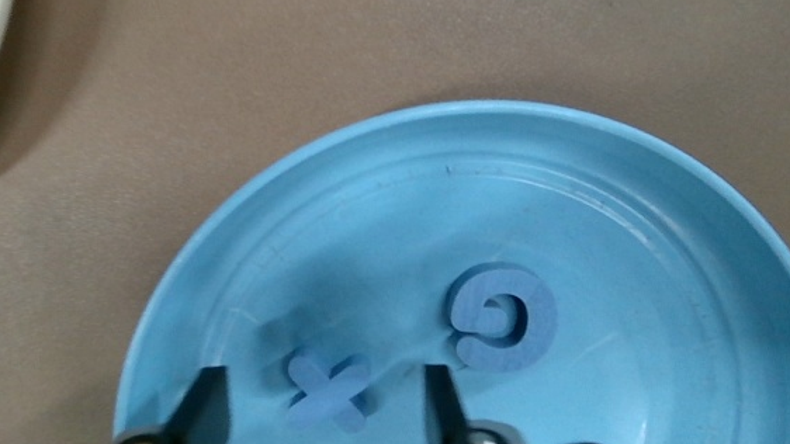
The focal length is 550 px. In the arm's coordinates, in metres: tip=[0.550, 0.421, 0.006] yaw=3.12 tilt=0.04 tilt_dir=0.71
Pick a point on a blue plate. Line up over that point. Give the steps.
Blue plate: at (667, 204)
Going straight down, the gripper lands at: (324, 389)
Gap right in the image: about 0.097 m
Gap up in the image: about 0.056 m
Image right, in the arm's axes = (cos(yaw), sin(yaw)) = (cos(3.12), sin(3.12)) = (-1.000, 0.022)
Image up, in the arm's axes = (-sin(yaw), cos(yaw)) = (-0.022, -1.000)
Move = gap right * image right + gap up * image up = 0.097 * (-1.000, 0.022) + 0.056 * (-0.022, -1.000) = (-0.098, -0.054) m
Target = tip + move = (0.550, 0.421) + (-0.098, -0.054) = (0.452, 0.367) m
Length of the move = sqrt((-0.098)^2 + (-0.054)^2) = 0.112 m
Lined up to begin with (within 0.02 m)? 0.112 >= 0.02, so no
